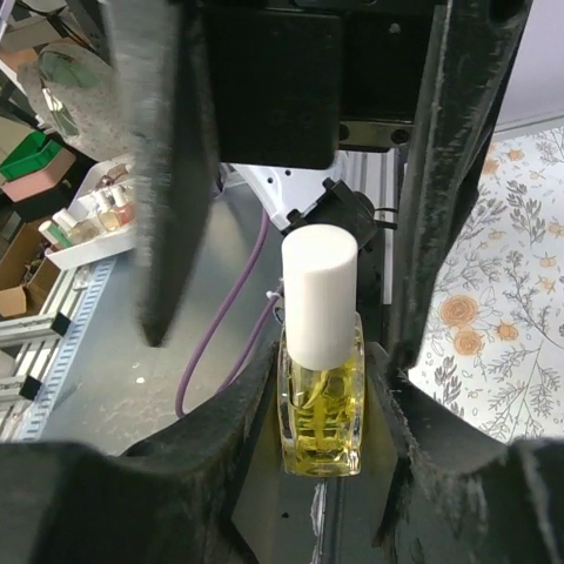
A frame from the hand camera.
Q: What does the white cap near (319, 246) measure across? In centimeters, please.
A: The white cap near (319, 246): about 1.5 centimeters.
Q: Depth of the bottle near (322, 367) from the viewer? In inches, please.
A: I'd say 4.5 inches.
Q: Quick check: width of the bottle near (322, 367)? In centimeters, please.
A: About 1.9 centimeters.
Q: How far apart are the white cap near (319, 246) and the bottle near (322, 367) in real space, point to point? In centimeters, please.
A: It comes to 2.9 centimeters.
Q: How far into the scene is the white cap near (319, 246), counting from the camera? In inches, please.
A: Close to 4.0 inches.
